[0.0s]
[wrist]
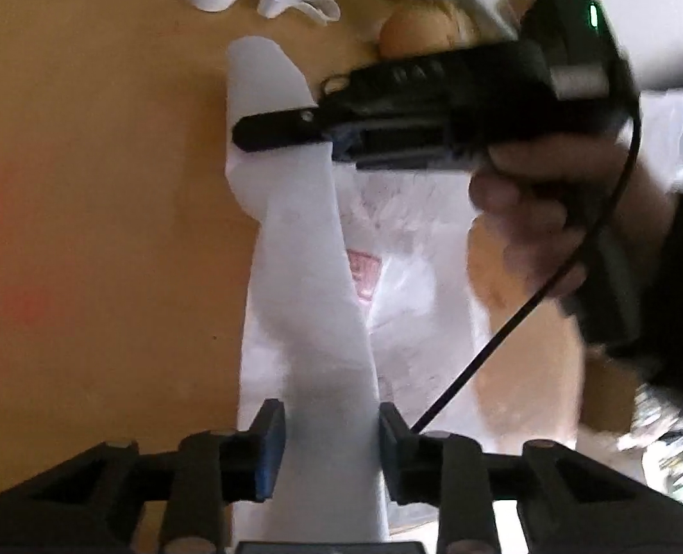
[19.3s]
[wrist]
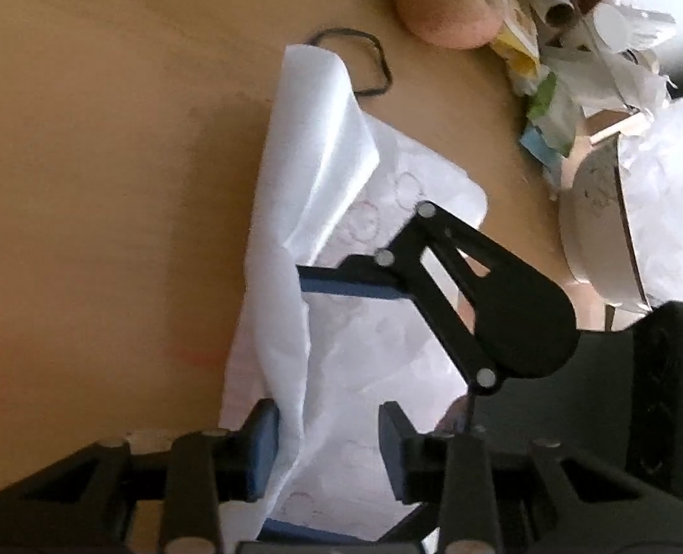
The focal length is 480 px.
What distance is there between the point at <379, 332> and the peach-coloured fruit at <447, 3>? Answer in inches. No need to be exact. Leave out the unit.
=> 9
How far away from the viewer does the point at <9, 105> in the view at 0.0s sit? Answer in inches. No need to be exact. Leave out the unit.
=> 7
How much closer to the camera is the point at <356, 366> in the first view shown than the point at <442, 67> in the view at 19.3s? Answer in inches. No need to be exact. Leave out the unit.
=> 7
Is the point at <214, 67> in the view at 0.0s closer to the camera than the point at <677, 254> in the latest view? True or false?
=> true
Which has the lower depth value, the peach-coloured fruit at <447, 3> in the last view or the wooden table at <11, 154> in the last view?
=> wooden table
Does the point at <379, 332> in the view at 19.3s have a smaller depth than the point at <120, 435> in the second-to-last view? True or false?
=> false
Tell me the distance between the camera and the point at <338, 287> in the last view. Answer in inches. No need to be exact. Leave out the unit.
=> 8
